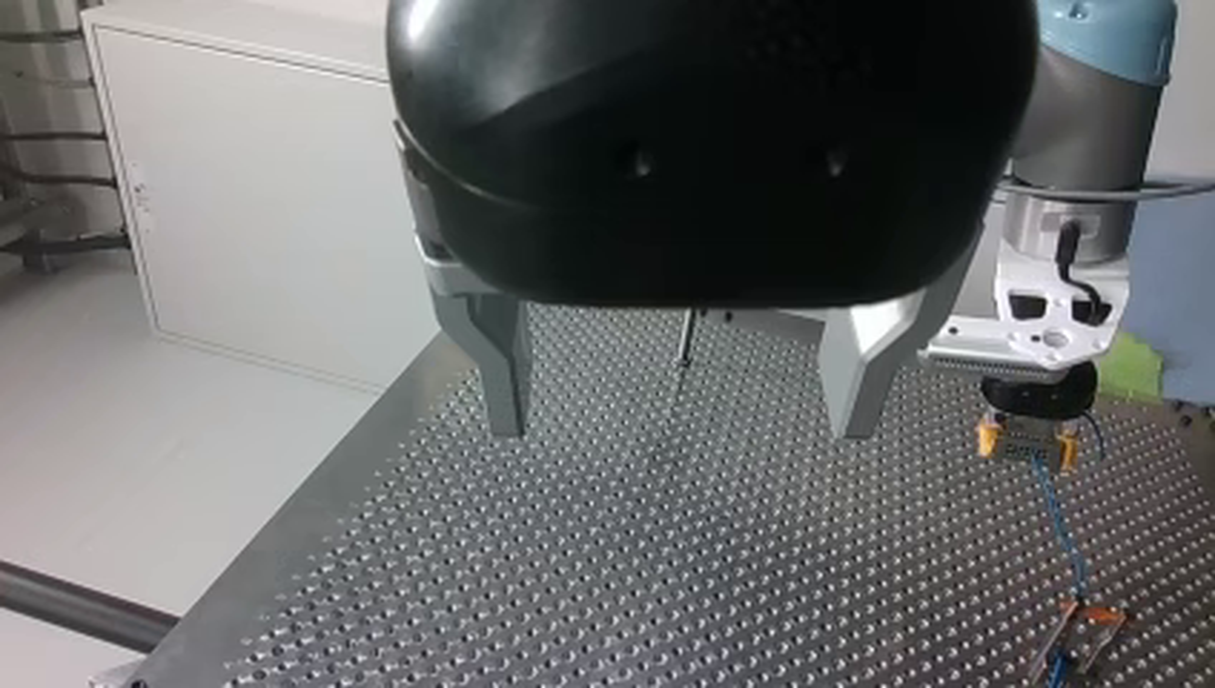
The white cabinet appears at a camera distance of 171.3 cm.
